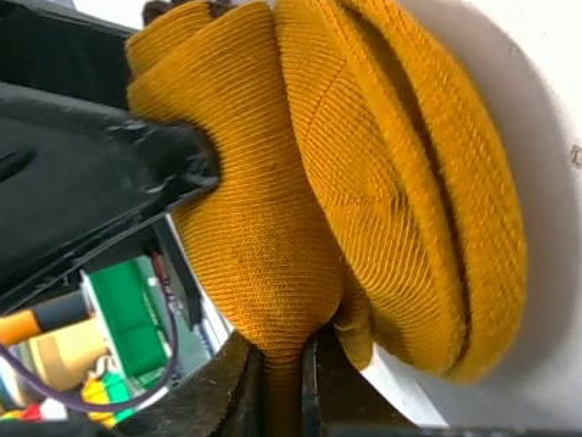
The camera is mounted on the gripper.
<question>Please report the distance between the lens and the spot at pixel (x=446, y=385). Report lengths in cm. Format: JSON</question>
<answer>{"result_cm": 12.3}</answer>
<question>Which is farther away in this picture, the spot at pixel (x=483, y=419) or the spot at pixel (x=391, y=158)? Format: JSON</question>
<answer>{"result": "spot at pixel (x=483, y=419)"}</answer>
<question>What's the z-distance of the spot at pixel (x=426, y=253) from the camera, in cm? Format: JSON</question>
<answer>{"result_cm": 8.8}</answer>
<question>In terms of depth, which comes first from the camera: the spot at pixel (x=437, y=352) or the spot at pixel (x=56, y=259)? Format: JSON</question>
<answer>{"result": "spot at pixel (x=437, y=352)"}</answer>
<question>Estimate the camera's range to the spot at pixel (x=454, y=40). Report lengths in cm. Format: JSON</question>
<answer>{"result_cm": 8.5}</answer>
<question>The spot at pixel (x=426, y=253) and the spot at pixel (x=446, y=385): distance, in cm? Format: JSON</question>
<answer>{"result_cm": 4.9}</answer>
